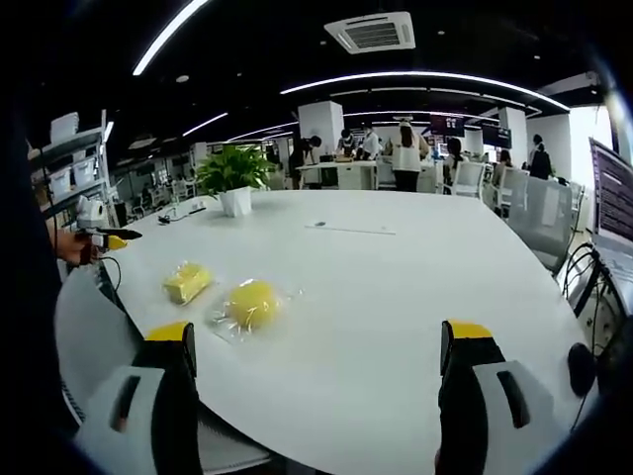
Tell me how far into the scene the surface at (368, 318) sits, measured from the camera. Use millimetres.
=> I'd estimate 297 millimetres.
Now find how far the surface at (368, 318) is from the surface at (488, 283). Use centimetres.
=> Around 27.7 centimetres, point to point.
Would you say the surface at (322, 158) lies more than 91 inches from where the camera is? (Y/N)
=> Y.
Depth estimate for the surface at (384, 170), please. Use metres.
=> Its depth is about 3.162 metres.
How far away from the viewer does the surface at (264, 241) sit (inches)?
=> Around 24.2 inches.
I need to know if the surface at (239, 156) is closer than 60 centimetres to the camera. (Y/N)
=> N.
